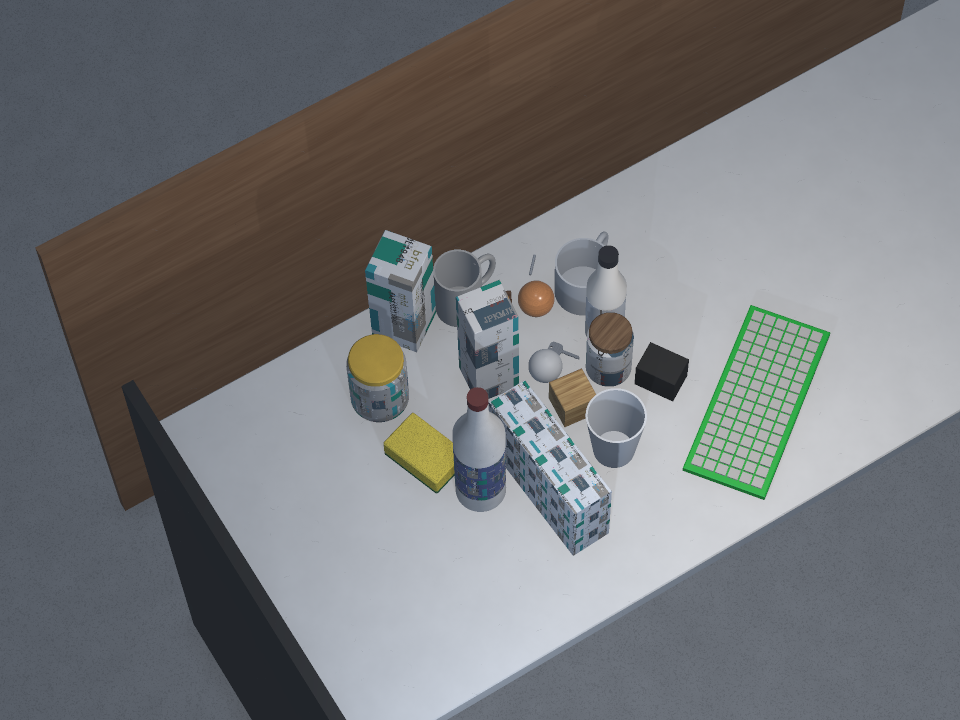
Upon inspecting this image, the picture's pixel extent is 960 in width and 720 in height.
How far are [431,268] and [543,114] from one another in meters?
0.643

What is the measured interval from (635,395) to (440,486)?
321mm

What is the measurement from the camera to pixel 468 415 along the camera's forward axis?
3.587 meters

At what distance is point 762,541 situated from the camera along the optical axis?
15.181 feet

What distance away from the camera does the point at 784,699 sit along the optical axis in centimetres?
448.5

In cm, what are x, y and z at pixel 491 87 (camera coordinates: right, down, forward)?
(1.9, -44.9, 420.8)

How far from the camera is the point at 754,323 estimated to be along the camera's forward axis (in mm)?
3923

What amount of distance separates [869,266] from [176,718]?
146.7cm

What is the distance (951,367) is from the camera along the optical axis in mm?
3901

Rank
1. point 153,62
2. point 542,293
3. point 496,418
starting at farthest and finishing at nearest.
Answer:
1. point 153,62
2. point 542,293
3. point 496,418

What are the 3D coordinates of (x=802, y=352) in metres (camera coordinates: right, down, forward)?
(0.493, -0.011, 3.901)

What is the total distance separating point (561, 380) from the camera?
151.14 inches

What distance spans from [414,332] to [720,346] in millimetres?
472

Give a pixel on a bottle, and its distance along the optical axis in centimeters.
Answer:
[605, 287], 378.5 centimeters

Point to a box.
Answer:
[661, 371]

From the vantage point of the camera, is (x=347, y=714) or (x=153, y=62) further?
(x=153, y=62)

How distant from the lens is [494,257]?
12.852 ft

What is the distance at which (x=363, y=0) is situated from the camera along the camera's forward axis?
17.082 ft
